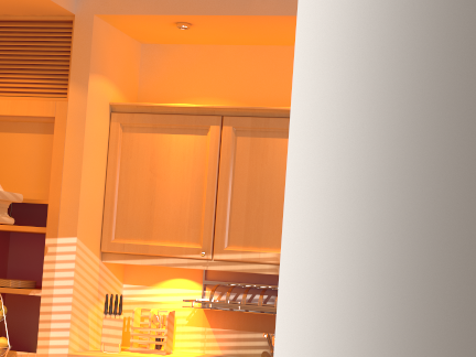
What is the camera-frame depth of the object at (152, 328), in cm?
503.2
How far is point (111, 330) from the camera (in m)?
4.880
